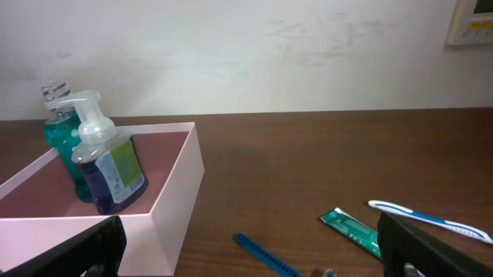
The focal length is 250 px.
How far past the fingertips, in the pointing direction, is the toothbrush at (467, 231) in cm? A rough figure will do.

14 centimetres

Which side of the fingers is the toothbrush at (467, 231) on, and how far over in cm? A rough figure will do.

right by 25 centimetres

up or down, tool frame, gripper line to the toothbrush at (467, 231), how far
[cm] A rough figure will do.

down by 14 centimetres

